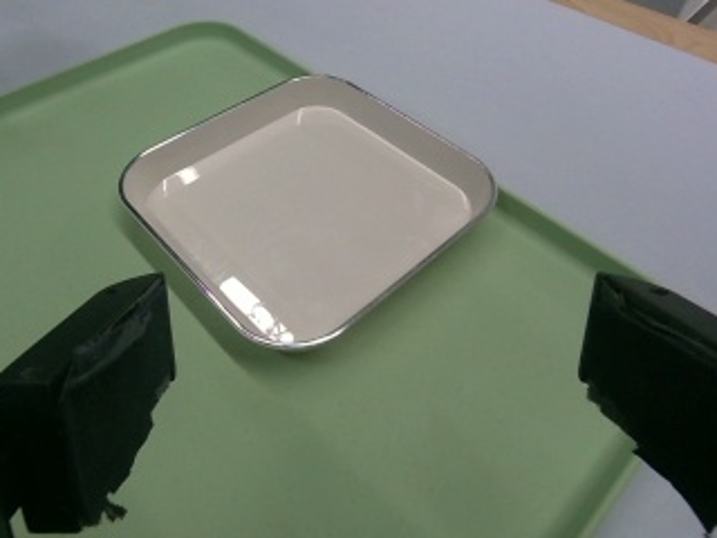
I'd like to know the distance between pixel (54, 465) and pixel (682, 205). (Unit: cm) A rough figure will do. 31
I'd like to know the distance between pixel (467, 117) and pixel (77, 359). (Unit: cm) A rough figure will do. 29
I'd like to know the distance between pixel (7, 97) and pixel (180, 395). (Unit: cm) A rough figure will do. 24
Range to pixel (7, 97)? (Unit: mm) 297
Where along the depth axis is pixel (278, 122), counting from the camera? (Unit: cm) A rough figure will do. 30
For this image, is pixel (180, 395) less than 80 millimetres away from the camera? No
